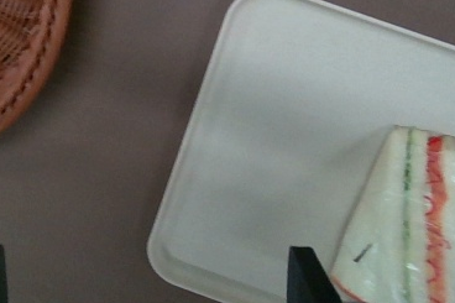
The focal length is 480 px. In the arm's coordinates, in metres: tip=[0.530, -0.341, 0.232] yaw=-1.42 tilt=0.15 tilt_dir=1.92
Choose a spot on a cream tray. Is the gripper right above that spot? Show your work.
Cream tray: at (308, 92)
Spot straight below the gripper: (211, 107)
Error right in the image ≈ 0.075 m
Error up in the image ≈ 0.014 m
Image right, in the arm's axes = (cos(yaw), sin(yaw)) = (cos(-1.42), sin(-1.42)) = (0.150, -0.989)
Image up, in the arm's axes = (-sin(yaw), cos(yaw)) = (0.989, 0.150)
Move = error right * image right + error up * image up = 0.075 * (0.150, -0.989) + 0.014 * (0.989, 0.150) = (0.025, -0.072) m
Goal = tip + move = (0.530, -0.341) + (0.025, -0.072) = (0.555, -0.413) m
Length of the move = sqrt(0.025^2 + (-0.072)^2) = 0.076 m
Lined up (within 0.02 m)? 0.076 >= 0.02, so no
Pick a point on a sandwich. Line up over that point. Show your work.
Sandwich: at (412, 231)
Spot straight below the gripper: (211, 107)
Error right in the image ≈ 0.152 m
Error up in the image ≈ -0.089 m
Image right, in the arm's axes = (cos(yaw), sin(yaw)) = (cos(-1.42), sin(-1.42)) = (0.150, -0.989)
Image up, in the arm's axes = (-sin(yaw), cos(yaw)) = (0.989, 0.150)
Move = error right * image right + error up * image up = 0.152 * (0.150, -0.989) + (-0.089) * (0.989, 0.150) = (-0.065, -0.164) m
Goal = tip + move = (0.530, -0.341) + (-0.065, -0.164) = (0.465, -0.505) m
Length of the move = sqrt((-0.065)^2 + (-0.164)^2) = 0.176 m
Lined up before the move (within 0.02 m)? 0.176 >= 0.02, so no
